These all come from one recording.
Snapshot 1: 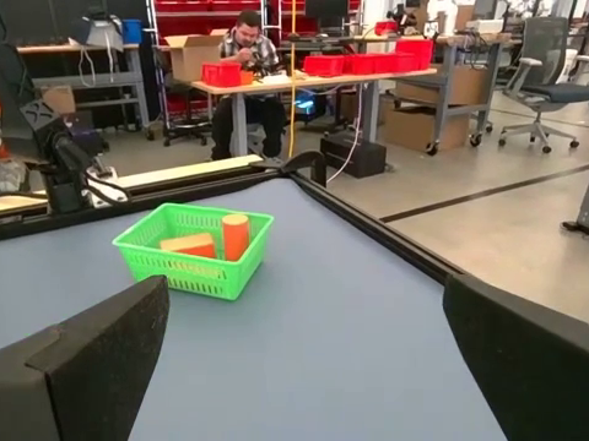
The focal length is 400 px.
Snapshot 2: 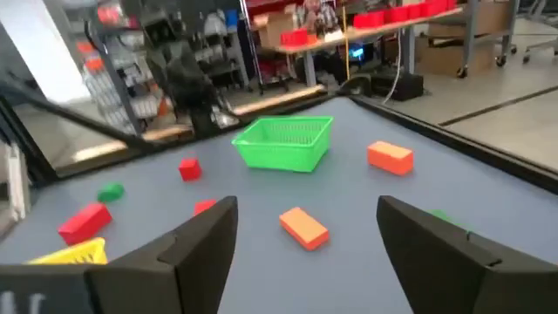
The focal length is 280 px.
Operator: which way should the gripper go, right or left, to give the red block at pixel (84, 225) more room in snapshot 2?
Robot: right
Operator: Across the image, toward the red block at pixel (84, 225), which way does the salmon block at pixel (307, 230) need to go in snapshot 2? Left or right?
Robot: left
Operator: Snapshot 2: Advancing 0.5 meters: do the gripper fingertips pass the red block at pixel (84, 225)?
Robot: Yep.
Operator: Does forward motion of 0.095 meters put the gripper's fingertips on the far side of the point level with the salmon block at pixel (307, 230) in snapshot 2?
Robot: Nope.
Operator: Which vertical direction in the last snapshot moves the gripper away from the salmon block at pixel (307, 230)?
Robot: up
